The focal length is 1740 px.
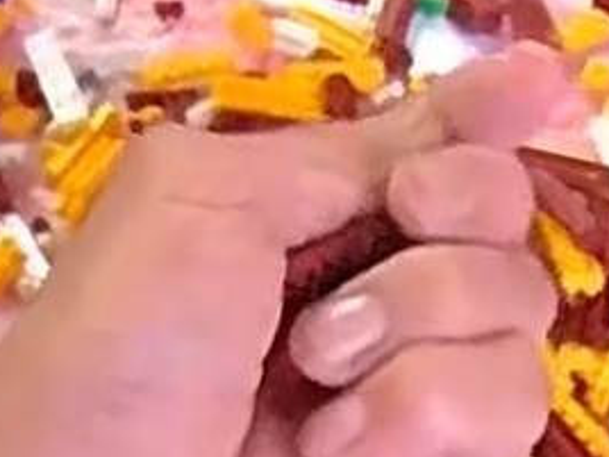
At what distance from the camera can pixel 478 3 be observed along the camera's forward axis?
0.45m

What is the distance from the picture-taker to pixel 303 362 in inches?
11.50

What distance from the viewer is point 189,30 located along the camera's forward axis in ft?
1.49

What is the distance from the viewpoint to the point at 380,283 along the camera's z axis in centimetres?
29.6

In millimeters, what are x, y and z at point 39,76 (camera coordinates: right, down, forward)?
(-67, -38, 439)

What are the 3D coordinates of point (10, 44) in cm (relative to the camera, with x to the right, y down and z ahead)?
(-7.7, -4.8, 45.3)

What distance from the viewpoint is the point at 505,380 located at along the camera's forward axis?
0.29 metres

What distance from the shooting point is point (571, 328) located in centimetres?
36.3

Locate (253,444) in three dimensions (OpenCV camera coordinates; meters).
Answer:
(-0.008, 0.035, 0.286)

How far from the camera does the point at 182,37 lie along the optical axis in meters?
0.45

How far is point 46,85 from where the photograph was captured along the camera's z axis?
435mm

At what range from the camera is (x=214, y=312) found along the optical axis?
0.27 meters
